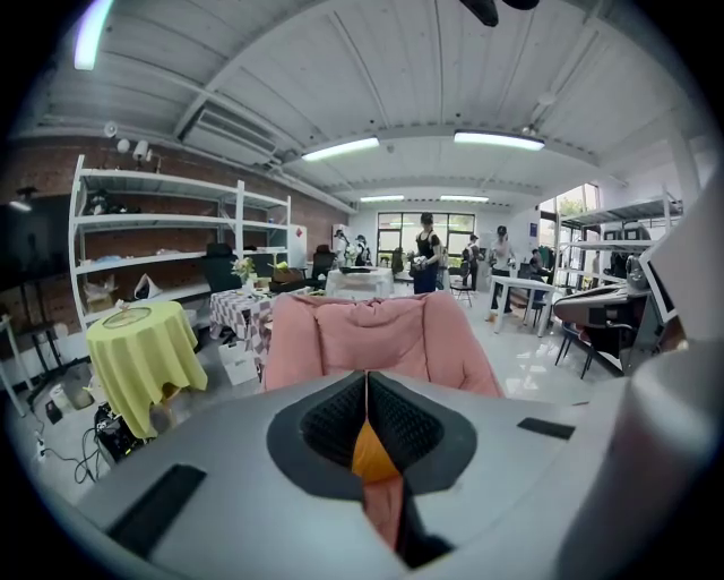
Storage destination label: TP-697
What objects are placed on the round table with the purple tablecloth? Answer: The tablecloth on the round table is yellow rather than purple, and a round, ring-like item rests on it.
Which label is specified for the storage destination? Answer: TP-697
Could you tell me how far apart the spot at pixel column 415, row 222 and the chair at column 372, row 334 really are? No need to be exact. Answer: I get 4.8 m.
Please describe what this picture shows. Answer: A fisheye view past a gripper shows a pink padded seat in a bright workshop-like room with shelves, cloth-covered tables and several people in the background.
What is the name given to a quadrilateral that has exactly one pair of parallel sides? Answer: Such a quadrilateral is called a trapezoid, or a trapezium in British English.
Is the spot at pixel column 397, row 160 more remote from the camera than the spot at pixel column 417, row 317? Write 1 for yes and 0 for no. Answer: 1
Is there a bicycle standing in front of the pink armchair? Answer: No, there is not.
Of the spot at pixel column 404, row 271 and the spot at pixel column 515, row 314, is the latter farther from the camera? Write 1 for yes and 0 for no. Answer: 0
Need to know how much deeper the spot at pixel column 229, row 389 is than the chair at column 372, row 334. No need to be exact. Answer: By about 0.5 m.
